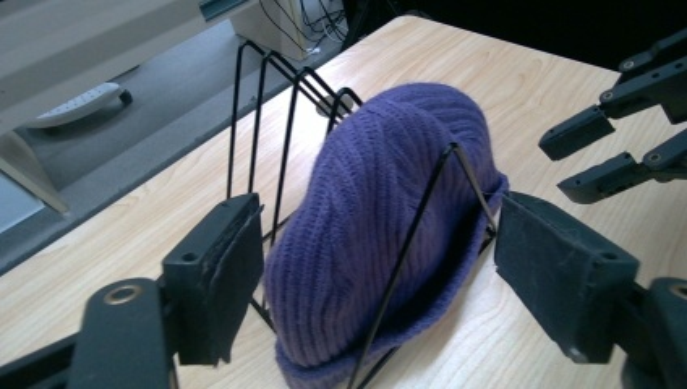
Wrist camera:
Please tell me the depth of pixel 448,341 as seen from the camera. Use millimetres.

260 millimetres

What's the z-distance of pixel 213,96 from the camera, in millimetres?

1553 millimetres

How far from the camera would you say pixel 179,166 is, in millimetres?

422 millimetres

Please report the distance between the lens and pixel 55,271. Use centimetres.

34.7 centimetres

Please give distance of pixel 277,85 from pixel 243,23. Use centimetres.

50.4 centimetres

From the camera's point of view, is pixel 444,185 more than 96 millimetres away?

yes

